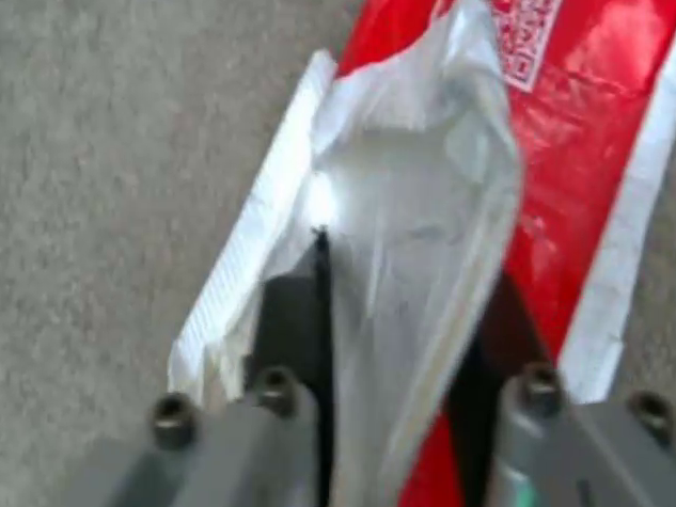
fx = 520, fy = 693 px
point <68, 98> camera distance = 5.4 inches
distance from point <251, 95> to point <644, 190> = 3.9 inches
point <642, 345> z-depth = 5.1 inches
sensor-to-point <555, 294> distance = 5.2 inches
